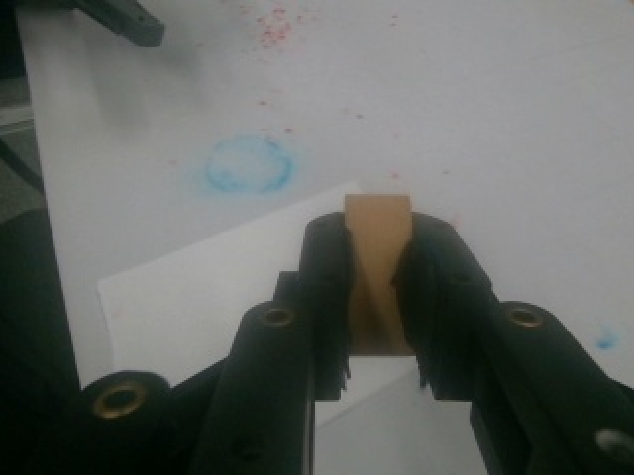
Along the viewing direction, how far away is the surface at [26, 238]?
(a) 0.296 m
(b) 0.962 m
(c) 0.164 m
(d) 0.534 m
(a)
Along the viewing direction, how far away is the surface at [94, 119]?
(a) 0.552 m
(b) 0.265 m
(b)
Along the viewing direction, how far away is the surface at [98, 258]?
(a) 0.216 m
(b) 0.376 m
(a)
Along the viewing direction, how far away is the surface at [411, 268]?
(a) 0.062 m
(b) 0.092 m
(b)
